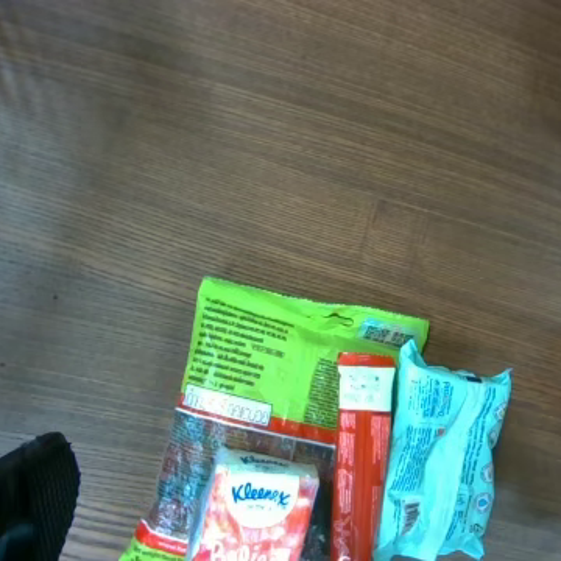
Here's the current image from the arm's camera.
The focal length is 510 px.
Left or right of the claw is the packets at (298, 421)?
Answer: Left.
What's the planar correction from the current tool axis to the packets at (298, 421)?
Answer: Left by 0.018 m, down by 0.122 m.
